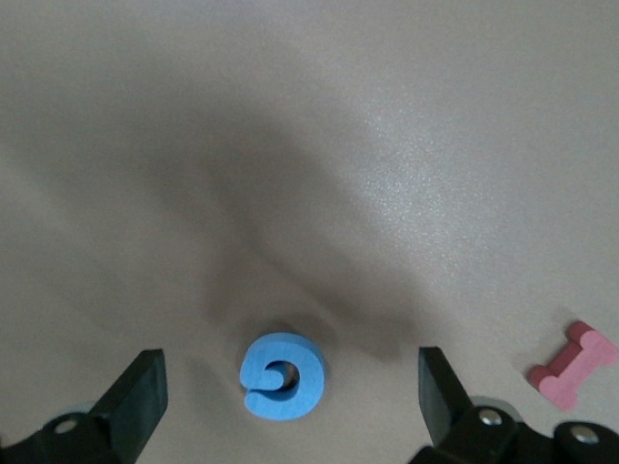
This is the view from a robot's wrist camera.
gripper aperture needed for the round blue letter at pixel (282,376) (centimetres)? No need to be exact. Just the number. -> 3
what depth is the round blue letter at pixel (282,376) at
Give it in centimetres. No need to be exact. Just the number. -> 16
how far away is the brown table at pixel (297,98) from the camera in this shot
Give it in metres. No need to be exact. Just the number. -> 0.15
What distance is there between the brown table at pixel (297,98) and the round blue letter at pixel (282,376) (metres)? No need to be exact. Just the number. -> 0.10
